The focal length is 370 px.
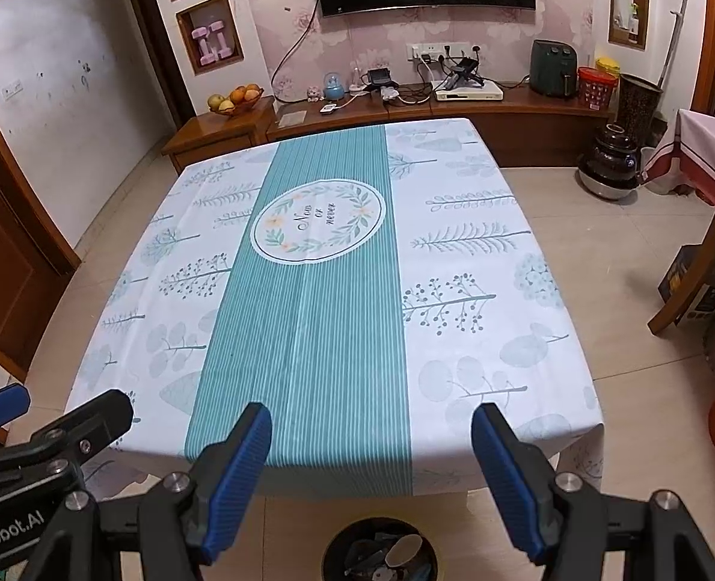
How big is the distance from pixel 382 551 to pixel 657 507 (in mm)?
735

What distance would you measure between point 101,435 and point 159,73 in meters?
3.75

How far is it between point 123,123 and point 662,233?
3.73 m

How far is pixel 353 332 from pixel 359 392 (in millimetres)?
72

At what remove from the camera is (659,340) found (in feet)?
3.14

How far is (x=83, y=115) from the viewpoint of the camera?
189.6 cm

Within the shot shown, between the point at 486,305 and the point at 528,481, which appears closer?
the point at 528,481

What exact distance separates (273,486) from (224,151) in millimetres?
1543

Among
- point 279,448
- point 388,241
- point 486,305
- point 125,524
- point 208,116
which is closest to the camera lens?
point 125,524

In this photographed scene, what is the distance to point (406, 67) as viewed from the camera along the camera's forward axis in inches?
67.02

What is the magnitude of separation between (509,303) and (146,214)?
2380 millimetres

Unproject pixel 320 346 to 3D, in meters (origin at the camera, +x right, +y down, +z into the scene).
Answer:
(-0.040, 0.059, 0.385)

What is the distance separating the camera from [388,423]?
0.32 meters

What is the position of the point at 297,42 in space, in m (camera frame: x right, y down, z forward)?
(-0.320, -1.298, 1.587)

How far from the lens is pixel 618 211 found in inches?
56.10

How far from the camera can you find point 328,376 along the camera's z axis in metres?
0.36

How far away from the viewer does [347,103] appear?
1679 millimetres

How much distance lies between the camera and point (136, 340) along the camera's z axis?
0.44 m

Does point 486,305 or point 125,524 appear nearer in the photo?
point 125,524

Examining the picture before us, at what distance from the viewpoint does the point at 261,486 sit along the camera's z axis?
1.165 ft

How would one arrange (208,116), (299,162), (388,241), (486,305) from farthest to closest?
(208,116)
(299,162)
(388,241)
(486,305)

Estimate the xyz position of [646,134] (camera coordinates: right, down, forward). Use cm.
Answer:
(157.3, -89.6, 142.8)

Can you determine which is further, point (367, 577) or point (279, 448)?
point (367, 577)
